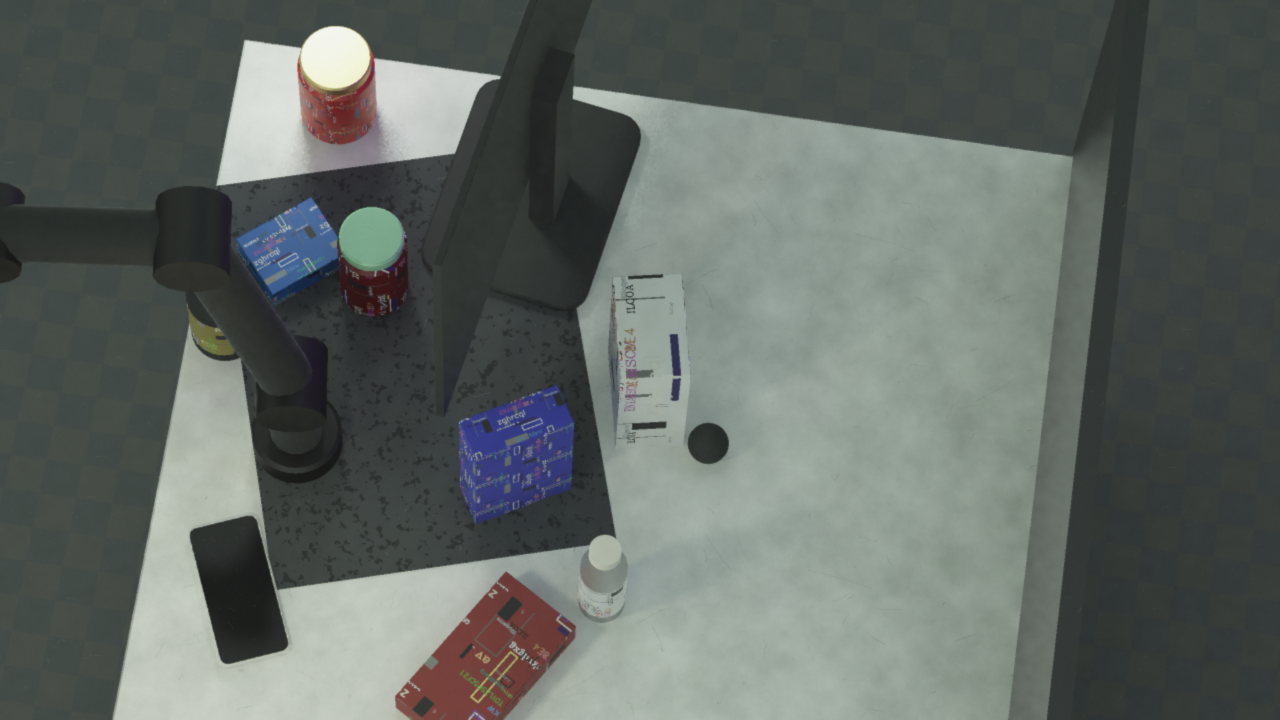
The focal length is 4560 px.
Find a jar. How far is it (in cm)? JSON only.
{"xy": [373, 262], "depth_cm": 431.4}
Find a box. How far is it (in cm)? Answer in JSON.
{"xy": [648, 360], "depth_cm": 422.6}
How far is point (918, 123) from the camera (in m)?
5.226
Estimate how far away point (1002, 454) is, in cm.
439.4
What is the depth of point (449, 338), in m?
4.160
